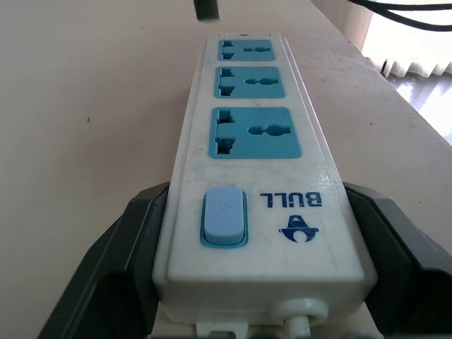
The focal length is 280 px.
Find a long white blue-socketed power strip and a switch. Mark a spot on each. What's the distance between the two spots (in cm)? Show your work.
Long white blue-socketed power strip: pixel (261, 245), depth ~ 7.3 cm
Switch: pixel (224, 212), depth ~ 7.7 cm
Gap in the image plane ~ 1.3 cm
Depth gap = 7.7 - 7.3 = 0.4 cm
Straight-line distance = sqrt(gap in the image plane**2 + depth gap**2) = sqrt(1.3**2 + 0.4**2) = 1.4 cm
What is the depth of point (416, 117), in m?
0.170
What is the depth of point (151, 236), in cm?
7.2
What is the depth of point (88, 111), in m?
0.169
